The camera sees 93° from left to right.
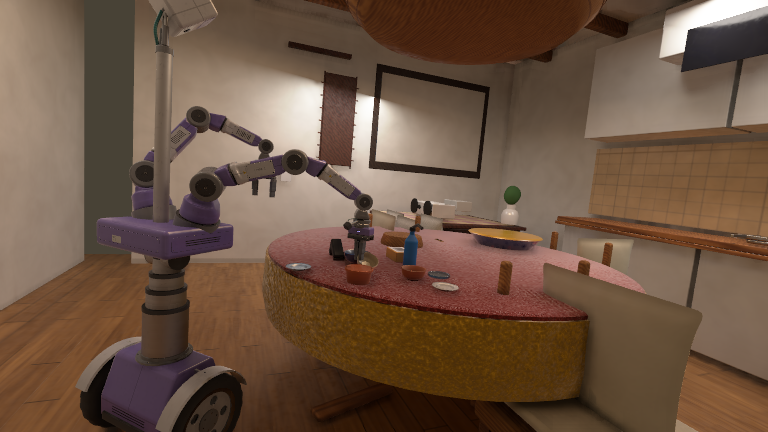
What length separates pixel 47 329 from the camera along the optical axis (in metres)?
2.318

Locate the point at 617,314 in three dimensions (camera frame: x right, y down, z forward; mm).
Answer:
(725, 306, 1129)

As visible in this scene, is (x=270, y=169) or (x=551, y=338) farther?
(x=270, y=169)

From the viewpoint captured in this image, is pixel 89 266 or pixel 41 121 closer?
pixel 41 121

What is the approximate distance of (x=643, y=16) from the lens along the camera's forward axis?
3654 mm

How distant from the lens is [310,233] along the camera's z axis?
2331 mm

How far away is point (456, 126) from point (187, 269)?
12.544ft

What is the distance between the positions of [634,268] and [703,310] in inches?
22.14

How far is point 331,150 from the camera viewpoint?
451.6 cm

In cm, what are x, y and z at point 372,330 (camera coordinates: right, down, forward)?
(-3.8, 38.1, 120.9)

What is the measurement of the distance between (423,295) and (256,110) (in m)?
3.647

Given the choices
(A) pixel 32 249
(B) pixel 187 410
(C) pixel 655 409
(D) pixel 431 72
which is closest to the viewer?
(C) pixel 655 409

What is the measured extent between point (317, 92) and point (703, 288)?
412.8 centimetres

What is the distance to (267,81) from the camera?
13.709 feet

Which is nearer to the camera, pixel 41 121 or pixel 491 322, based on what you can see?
pixel 491 322

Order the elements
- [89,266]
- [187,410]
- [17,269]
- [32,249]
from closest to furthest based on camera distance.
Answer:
[187,410] → [17,269] → [32,249] → [89,266]

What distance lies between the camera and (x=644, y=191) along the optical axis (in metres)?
3.551

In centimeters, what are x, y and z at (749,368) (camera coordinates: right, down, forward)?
(243.6, 101.6, 242.3)

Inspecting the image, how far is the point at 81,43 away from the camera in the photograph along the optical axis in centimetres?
359.3

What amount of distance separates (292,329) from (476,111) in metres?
4.580

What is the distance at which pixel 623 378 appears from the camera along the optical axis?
1091 mm

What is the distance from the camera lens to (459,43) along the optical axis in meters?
1.987

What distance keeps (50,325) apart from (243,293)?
1.285 metres
